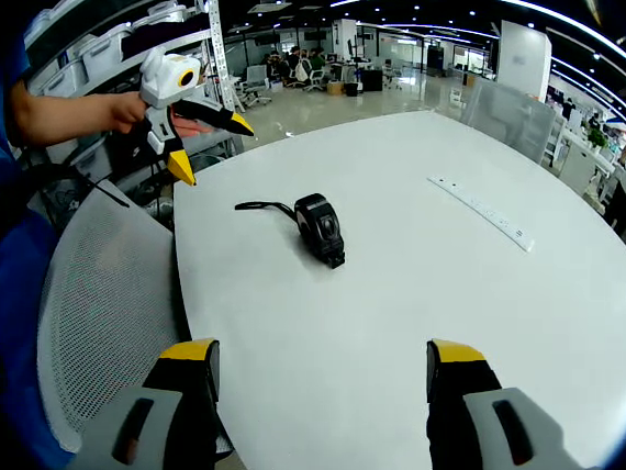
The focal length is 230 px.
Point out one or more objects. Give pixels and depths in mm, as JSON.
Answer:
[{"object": "tape measure", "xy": [320, 226], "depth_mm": 325}]

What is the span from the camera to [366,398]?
212 millimetres

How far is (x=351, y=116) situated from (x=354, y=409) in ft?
11.628

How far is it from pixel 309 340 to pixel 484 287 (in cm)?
27.9

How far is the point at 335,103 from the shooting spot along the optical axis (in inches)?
145.86

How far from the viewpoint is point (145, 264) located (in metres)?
0.316

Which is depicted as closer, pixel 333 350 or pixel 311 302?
pixel 333 350

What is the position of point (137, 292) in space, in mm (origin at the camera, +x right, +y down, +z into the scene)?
(-256, 85, 263)

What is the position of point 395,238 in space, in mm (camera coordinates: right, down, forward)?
(140, 7, 377)

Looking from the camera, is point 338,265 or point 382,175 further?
point 382,175

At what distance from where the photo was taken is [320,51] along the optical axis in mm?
4548

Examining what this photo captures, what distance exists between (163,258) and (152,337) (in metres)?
0.183

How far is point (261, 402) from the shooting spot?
21.7cm

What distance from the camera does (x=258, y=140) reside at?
9.333ft

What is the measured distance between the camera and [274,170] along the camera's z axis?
1.889 ft

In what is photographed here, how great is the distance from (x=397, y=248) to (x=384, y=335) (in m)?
0.150

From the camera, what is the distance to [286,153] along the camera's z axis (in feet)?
2.111

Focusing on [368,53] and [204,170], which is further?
[368,53]
